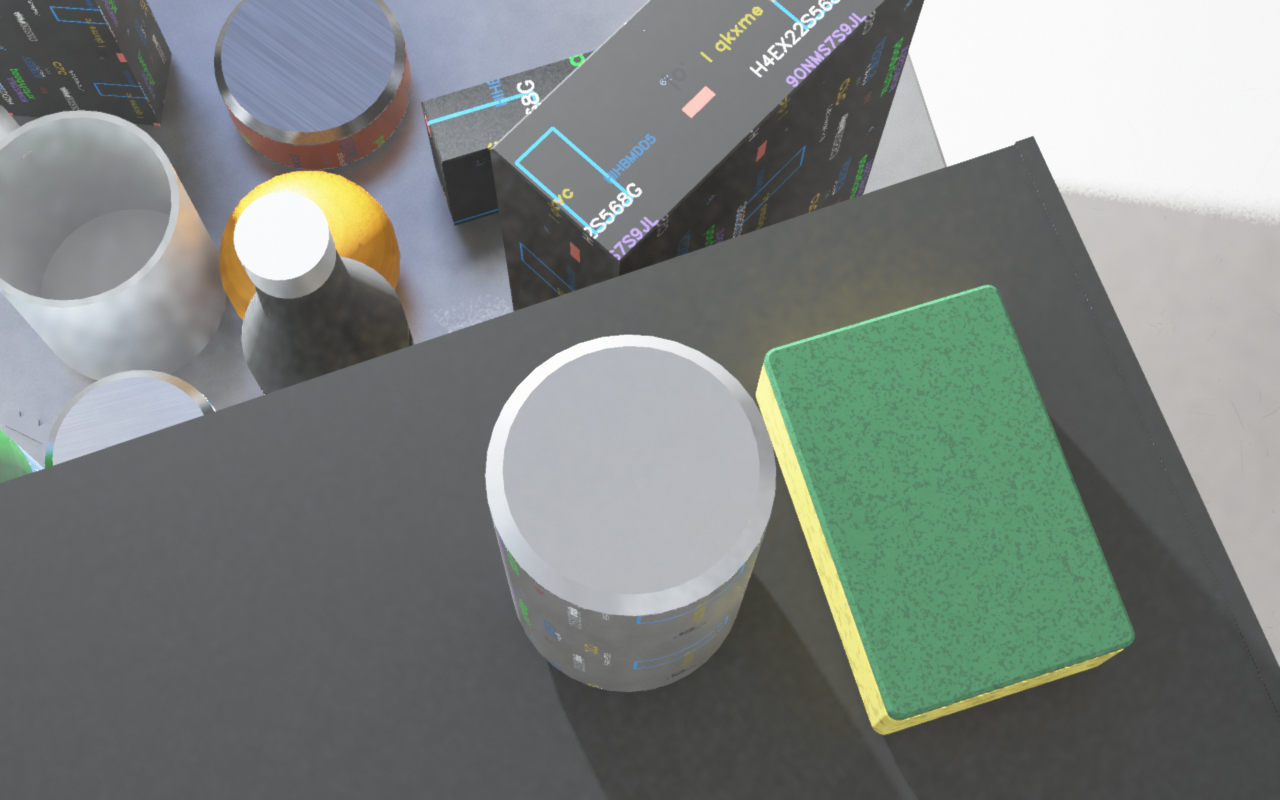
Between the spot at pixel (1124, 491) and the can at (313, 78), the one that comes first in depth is the spot at pixel (1124, 491).
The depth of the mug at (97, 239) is 84 centimetres.
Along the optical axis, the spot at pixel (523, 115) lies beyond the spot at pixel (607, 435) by 37 centimetres.
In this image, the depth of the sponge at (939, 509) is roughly 51 centimetres.
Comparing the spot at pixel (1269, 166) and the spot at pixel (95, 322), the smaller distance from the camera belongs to the spot at pixel (95, 322).
